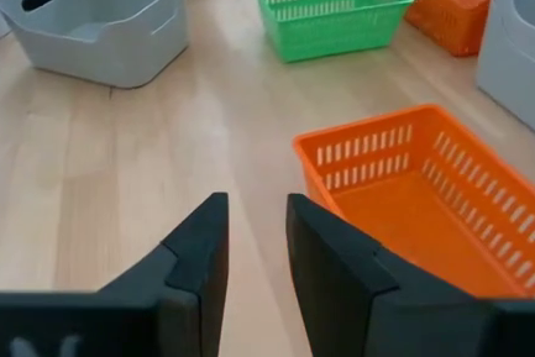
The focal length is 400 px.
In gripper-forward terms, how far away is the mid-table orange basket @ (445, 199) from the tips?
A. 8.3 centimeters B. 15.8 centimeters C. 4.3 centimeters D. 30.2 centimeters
B
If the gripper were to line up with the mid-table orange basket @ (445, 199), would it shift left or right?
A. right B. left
A
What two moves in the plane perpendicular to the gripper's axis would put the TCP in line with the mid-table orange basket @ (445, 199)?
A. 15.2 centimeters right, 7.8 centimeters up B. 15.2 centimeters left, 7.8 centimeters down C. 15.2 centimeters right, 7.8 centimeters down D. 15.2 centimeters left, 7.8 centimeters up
C
